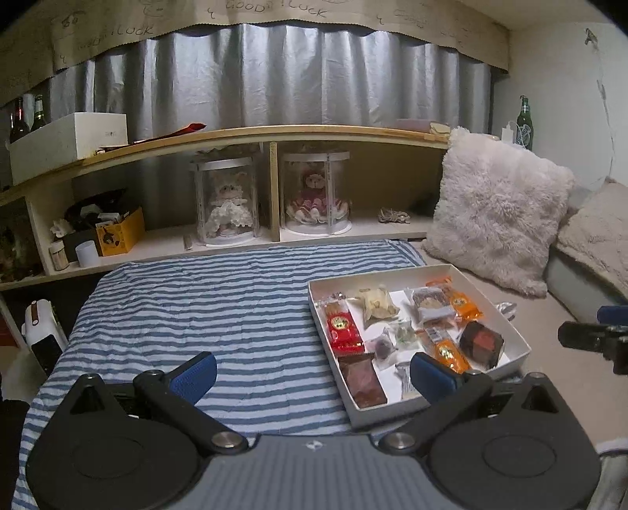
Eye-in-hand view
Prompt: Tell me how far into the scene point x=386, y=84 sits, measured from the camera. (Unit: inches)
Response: Approximately 32.6in

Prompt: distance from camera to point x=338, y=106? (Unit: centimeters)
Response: Approximately 86.5cm

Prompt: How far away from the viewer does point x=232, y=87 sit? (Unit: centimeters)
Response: Approximately 76.2cm

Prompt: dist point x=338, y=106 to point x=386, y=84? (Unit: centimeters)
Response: Approximately 20.0cm

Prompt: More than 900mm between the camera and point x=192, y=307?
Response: No

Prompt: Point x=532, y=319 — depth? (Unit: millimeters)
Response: Approximately 531mm

